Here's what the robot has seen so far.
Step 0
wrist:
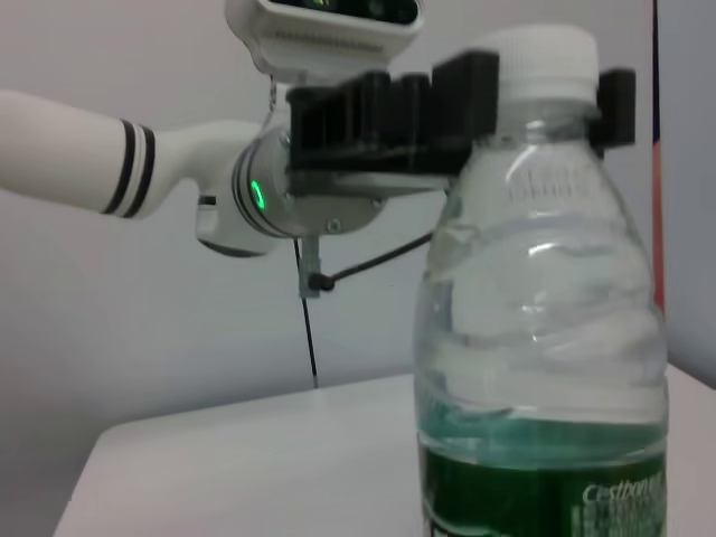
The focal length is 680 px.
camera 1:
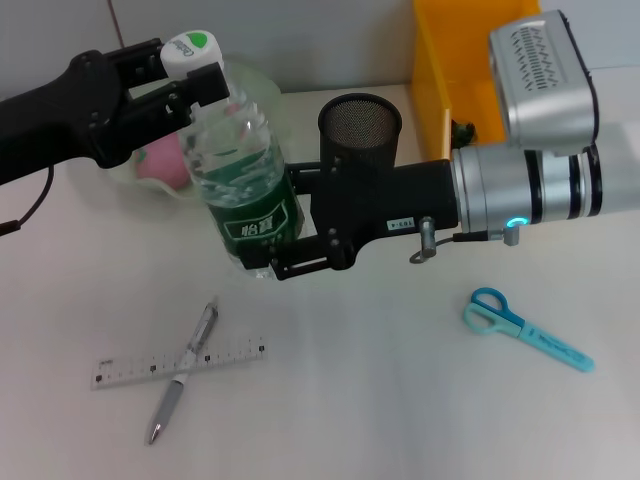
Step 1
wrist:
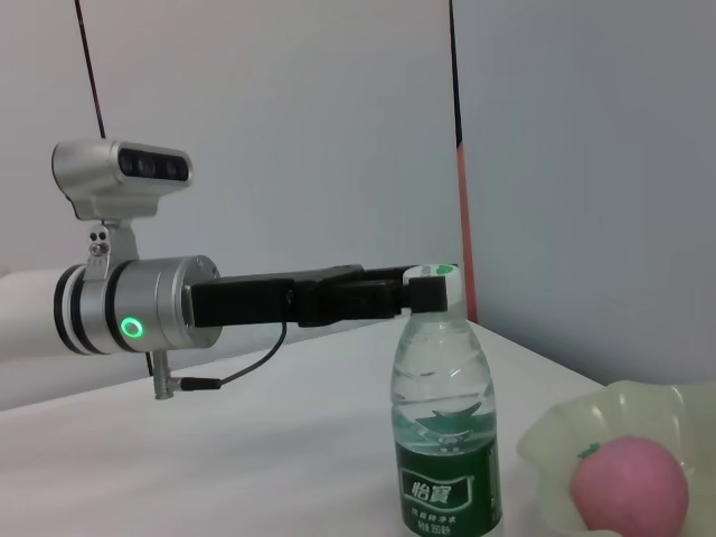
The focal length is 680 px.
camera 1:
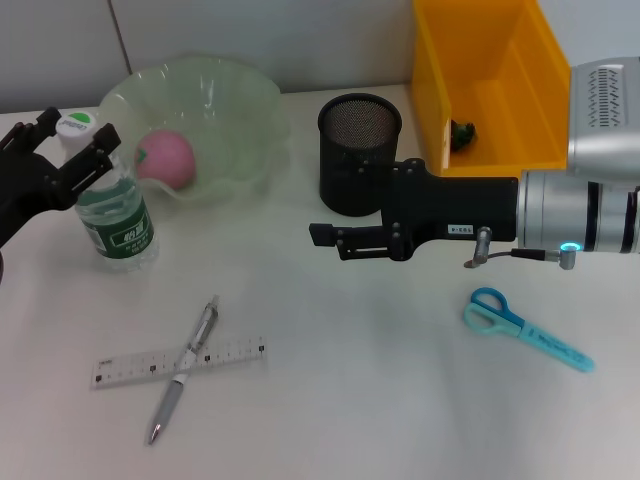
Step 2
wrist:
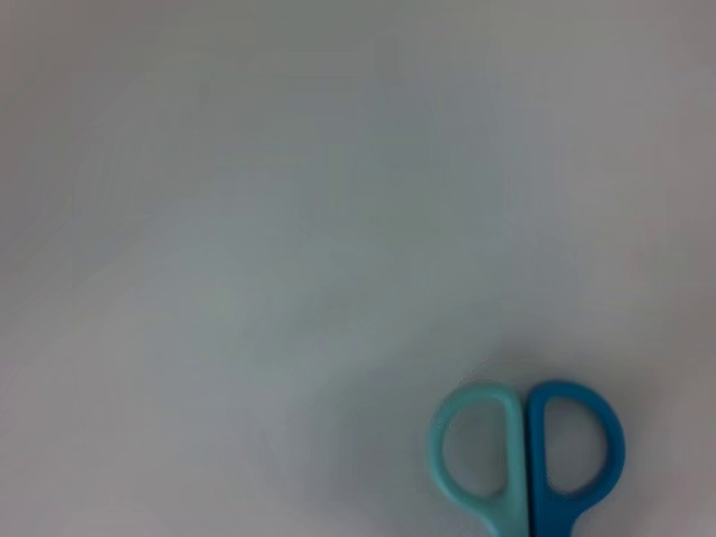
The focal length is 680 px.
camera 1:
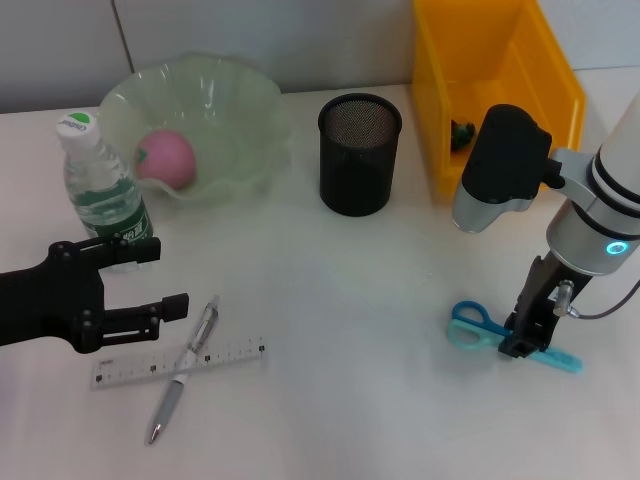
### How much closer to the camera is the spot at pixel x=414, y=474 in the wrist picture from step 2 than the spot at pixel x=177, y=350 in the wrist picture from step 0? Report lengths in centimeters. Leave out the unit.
53.5

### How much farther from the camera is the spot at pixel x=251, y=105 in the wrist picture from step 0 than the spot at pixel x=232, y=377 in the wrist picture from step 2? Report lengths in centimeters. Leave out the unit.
48.7

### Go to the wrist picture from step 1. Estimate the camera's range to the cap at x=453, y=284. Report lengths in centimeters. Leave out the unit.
35.9

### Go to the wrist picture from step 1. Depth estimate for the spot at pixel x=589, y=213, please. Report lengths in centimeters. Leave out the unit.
65.2

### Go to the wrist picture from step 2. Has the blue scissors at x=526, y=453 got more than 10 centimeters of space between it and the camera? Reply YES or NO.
YES

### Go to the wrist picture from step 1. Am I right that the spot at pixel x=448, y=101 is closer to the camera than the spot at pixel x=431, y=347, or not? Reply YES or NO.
NO

